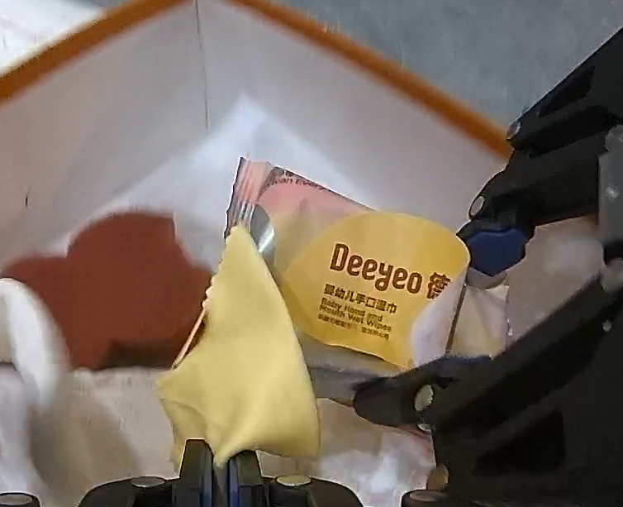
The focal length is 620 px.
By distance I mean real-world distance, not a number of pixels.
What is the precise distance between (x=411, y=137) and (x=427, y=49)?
0.97 m

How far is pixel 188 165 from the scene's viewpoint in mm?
350

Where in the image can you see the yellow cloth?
(246,385)

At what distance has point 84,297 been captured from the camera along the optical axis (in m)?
0.27

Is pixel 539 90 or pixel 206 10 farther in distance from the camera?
pixel 539 90

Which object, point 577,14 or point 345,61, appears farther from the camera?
point 577,14

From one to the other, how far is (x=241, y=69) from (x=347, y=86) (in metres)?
0.07

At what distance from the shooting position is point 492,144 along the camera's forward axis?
9.34 inches

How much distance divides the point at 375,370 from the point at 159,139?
0.20 metres

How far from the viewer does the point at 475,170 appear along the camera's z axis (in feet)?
0.82

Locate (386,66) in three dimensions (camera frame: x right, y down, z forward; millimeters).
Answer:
(33, -80, 255)

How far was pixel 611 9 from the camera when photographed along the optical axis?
137.1 cm

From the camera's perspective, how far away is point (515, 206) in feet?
0.62

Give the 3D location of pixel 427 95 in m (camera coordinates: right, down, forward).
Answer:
(0.049, -0.065, 0.247)

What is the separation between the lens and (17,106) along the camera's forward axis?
0.25 m

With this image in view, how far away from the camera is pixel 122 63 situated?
0.28m

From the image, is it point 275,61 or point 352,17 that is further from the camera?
point 352,17

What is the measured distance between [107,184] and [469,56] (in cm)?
100.0
